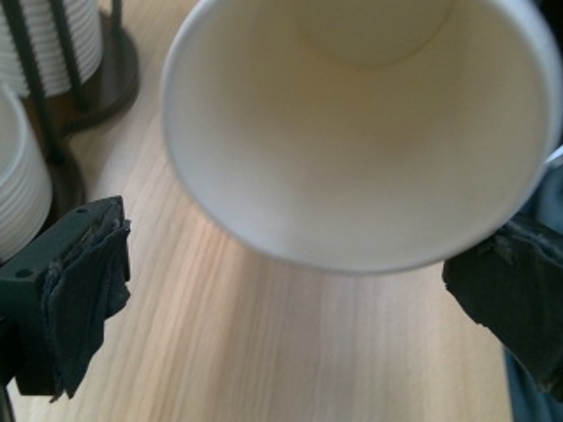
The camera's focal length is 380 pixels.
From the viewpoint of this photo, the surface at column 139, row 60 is 25.2 cm away.
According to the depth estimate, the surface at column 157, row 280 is 19.0 cm from the camera.
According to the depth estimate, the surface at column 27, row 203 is 15.1 cm from the camera.
